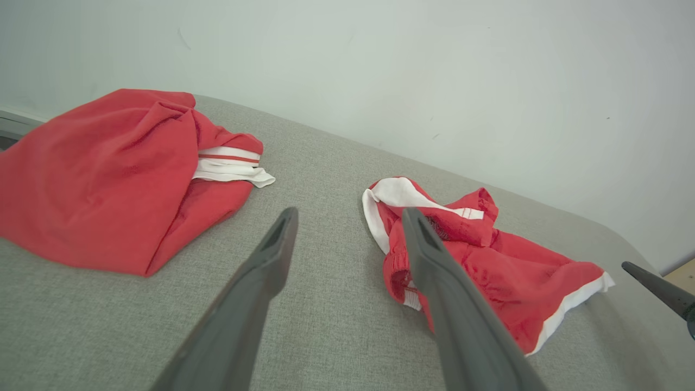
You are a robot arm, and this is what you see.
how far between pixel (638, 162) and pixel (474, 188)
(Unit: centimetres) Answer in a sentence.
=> The 3D distance between pixel (638, 162) and pixel (474, 188) comes to 61.2 cm.
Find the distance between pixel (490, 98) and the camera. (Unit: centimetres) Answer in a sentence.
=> The camera sees pixel (490, 98) at a depth of 57.4 cm.
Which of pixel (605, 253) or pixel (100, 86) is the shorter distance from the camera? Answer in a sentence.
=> Pixel (605, 253) and pixel (100, 86) differ in depth, and the closer of them is pixel (605, 253).
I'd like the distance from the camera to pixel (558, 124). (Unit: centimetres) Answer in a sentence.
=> Along the camera's viewing axis, pixel (558, 124) is 61.4 cm out.
